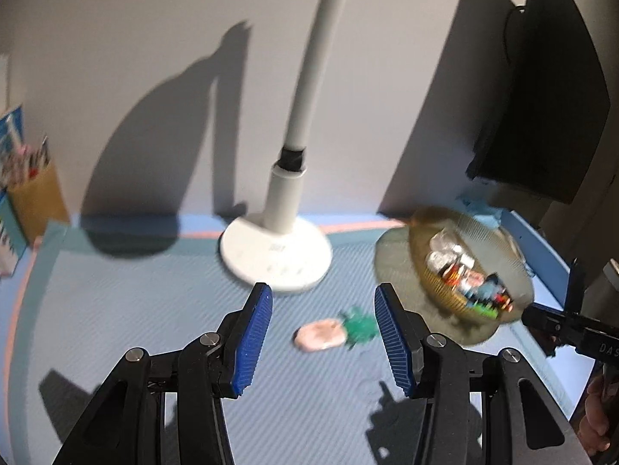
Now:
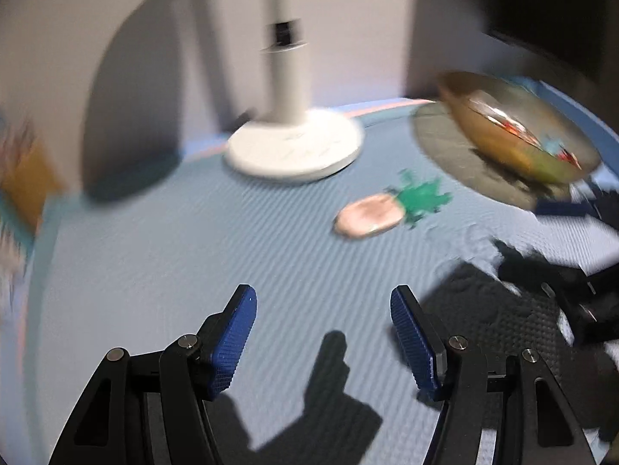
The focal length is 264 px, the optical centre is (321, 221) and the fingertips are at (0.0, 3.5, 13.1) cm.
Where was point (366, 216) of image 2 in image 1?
[319, 336]
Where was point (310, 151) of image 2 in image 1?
[288, 268]
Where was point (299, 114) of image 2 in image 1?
[284, 226]
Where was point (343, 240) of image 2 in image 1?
[297, 350]
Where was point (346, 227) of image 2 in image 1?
[302, 341]
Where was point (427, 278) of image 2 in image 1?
[351, 389]
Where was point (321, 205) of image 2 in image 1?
[287, 318]
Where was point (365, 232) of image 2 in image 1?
[315, 348]
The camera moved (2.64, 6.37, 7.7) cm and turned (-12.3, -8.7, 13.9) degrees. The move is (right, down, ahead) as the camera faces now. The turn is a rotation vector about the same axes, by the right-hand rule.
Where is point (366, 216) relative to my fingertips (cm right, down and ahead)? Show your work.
Match in image 1: (319, 336)
Lens distortion: too large to triangulate
Depth ≈ 20.7 cm
Right of the camera = (x − centre x) × depth / focal length = (366 − 321) × 20.7 / 264 = 3.5 cm
Down from the camera = (y − centre y) × depth / focal length = (216 − 221) × 20.7 / 264 = -0.4 cm
Offset = (right, down, depth) − fingertips = (3.5, -0.4, 20.7) − (0.0, 3.5, 13.1) = (3.5, -3.9, 7.6) cm
If I closed now, would that point be between the fingertips? no
